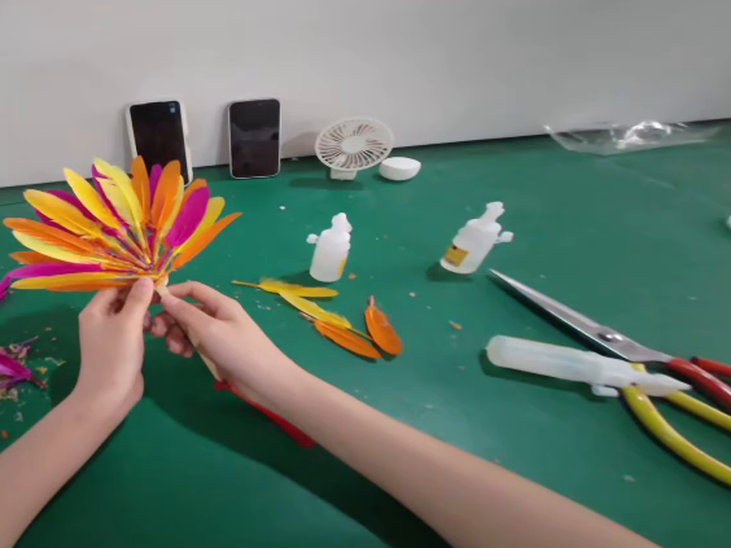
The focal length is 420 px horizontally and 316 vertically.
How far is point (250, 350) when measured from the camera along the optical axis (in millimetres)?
283

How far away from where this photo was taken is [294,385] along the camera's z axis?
28.2cm

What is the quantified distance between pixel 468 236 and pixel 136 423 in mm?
368

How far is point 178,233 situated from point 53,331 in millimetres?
188

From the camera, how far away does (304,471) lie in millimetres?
311

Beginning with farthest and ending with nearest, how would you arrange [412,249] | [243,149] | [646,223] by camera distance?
[243,149] → [646,223] → [412,249]

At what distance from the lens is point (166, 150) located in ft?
2.62

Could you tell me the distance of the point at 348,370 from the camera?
0.39m

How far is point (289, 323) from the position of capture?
0.41 m

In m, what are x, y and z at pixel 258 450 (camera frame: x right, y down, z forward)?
(-0.067, 0.158, 0.309)

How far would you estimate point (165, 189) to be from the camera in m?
0.30

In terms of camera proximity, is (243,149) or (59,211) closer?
(59,211)

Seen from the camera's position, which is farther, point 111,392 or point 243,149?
point 243,149

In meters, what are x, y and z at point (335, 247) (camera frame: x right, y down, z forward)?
(-0.023, -0.032, 0.439)

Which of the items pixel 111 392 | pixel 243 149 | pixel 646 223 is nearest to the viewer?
pixel 111 392

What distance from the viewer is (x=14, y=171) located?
1.582ft

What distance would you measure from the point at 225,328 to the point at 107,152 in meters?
0.46

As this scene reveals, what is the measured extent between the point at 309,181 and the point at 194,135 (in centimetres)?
19.7

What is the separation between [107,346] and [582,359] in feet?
1.10

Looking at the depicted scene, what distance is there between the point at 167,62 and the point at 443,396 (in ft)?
1.82

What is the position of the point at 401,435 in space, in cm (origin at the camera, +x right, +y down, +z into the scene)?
(1.4, 11.7, 29.1)

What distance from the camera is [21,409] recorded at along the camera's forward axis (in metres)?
0.27
